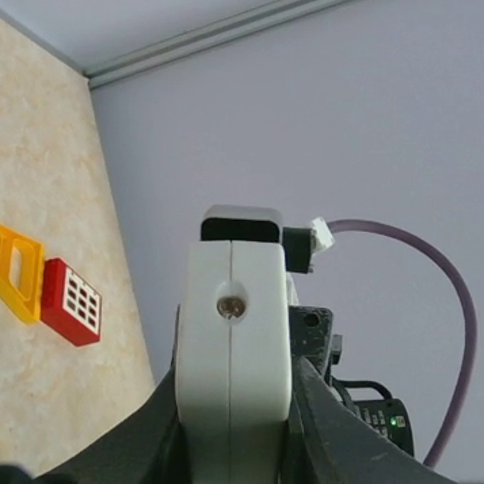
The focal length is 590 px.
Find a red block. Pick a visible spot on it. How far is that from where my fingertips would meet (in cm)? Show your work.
Where the fingertips would meet: pixel (245, 369), depth ~ 14.9 cm
Red block: pixel (69, 298), depth ~ 65.8 cm
Forward = object depth - fingertip depth = 65.8 - 14.9 = 50.9 cm
Right of the fingertips ~ -19.8 cm
Down from the fingertips ~ -1.3 cm
Total distance = sqrt(forward**2 + right**2 + down**2) = sqrt(50.9**2 + (-19.8)**2 + (-1.3)**2) = 54.6 cm
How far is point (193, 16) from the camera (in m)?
0.90
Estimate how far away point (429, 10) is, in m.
0.87
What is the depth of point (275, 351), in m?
0.10
